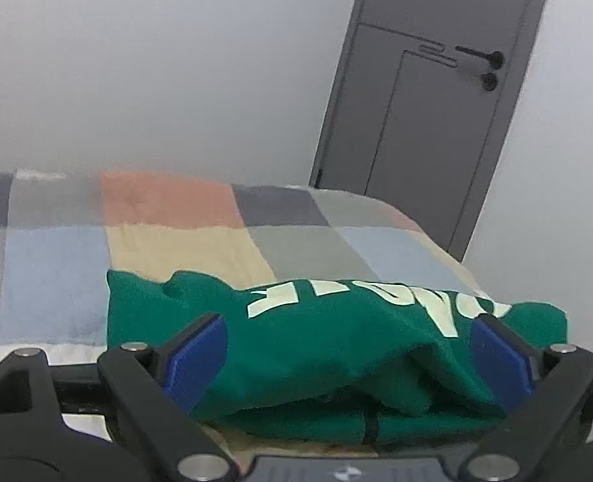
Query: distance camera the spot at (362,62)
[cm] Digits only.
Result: 190.4
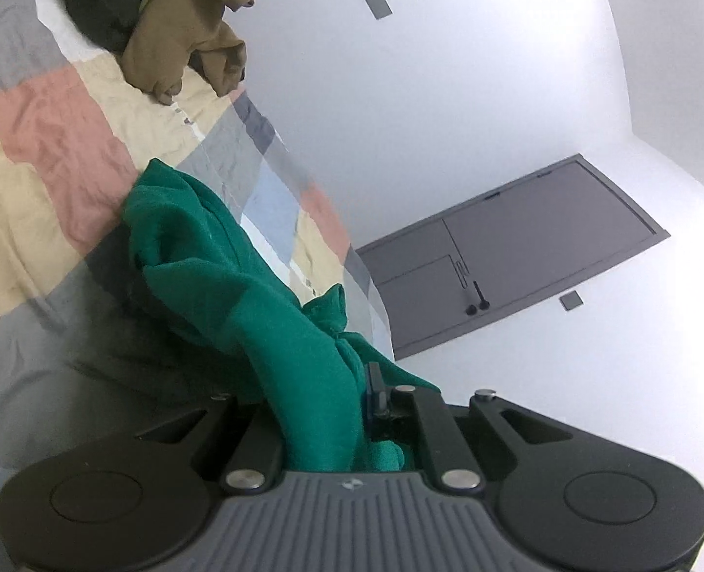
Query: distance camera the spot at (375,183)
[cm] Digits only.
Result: 221.0
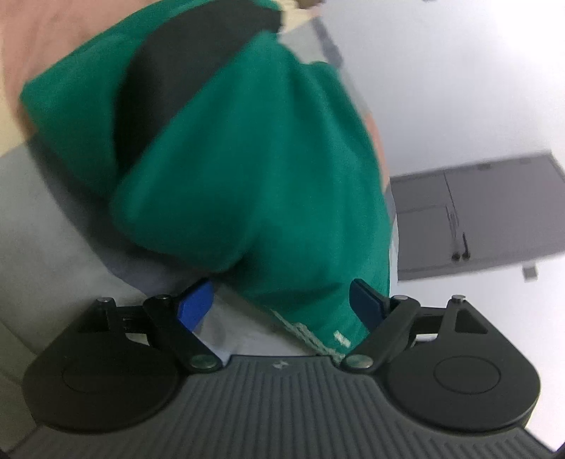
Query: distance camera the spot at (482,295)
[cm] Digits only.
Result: 109.6
